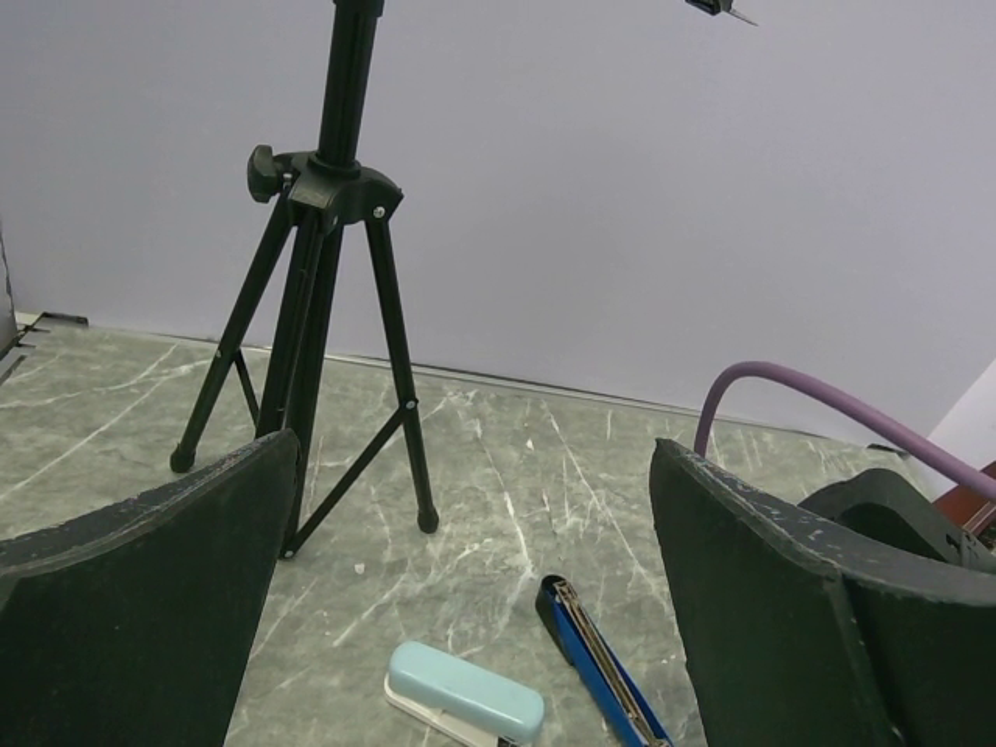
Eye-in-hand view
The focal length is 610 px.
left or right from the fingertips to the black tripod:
Left
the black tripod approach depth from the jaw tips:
6.7 inches
